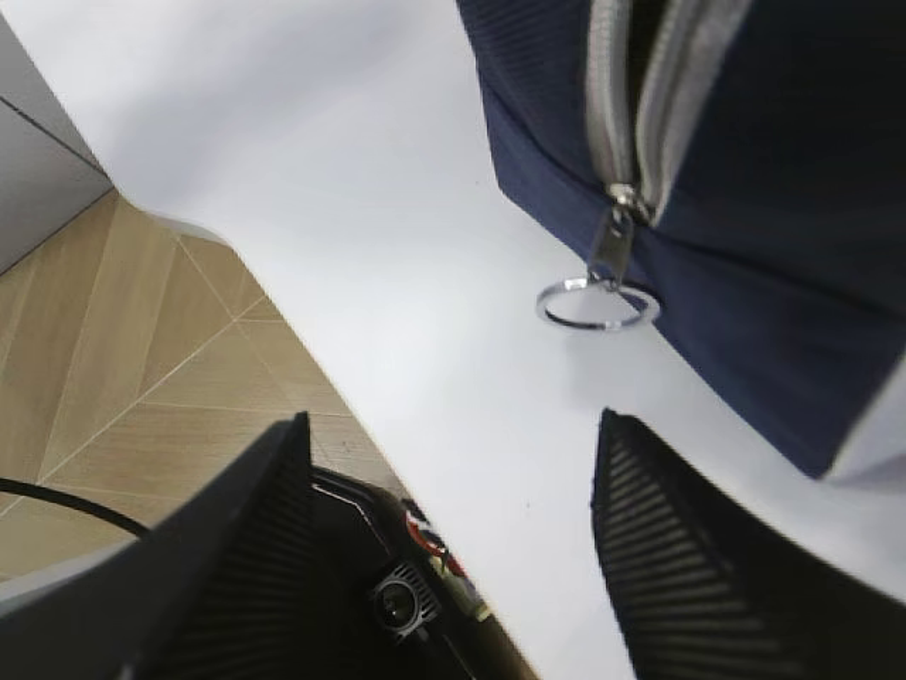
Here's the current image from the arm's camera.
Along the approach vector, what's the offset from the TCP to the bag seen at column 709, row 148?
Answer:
0.017 meters
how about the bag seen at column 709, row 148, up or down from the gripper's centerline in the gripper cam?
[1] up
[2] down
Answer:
1
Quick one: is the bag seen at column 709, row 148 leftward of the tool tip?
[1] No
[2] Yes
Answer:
1
